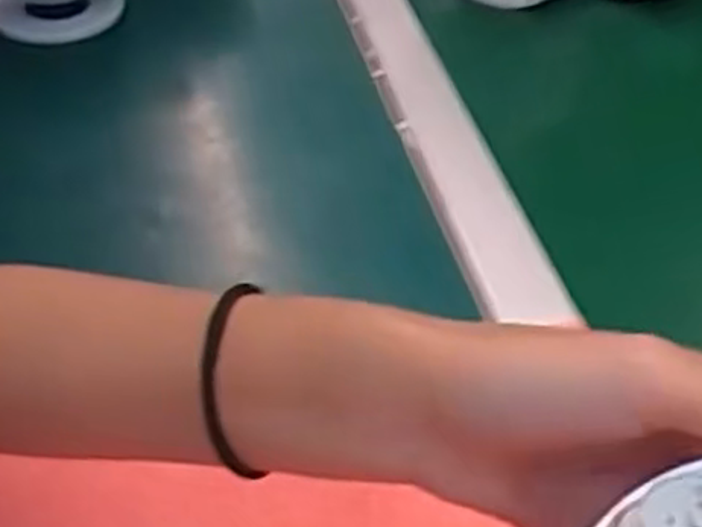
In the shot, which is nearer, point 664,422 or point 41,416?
point 664,422

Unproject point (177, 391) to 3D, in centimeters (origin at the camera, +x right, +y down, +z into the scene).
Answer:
(-5.3, 3.9, 31.6)

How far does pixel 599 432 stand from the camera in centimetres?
26.4

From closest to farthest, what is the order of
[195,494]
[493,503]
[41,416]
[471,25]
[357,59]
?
[493,503]
[41,416]
[195,494]
[357,59]
[471,25]

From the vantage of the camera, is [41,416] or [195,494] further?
[195,494]

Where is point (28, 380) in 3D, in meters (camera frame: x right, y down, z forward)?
(-0.105, 0.038, 0.334)

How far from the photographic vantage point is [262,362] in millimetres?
303

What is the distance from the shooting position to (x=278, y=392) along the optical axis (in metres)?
0.299

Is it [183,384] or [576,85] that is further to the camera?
[576,85]

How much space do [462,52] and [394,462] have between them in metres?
0.734

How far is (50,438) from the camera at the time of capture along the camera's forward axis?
34.3cm

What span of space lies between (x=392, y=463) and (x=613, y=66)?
2.392 ft

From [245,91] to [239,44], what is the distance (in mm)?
51

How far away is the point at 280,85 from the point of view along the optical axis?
675 millimetres

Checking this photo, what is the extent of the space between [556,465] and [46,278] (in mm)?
172

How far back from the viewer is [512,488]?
28.4 cm

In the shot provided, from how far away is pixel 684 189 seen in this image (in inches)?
39.68

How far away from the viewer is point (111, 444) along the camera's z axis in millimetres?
341

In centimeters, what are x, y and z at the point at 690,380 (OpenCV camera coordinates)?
(8.0, 2.7, 25.3)

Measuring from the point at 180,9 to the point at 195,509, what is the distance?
18.08 inches

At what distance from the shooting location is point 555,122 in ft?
3.348

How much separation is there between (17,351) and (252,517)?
0.127 metres

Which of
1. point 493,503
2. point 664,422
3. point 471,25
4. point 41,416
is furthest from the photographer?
point 471,25
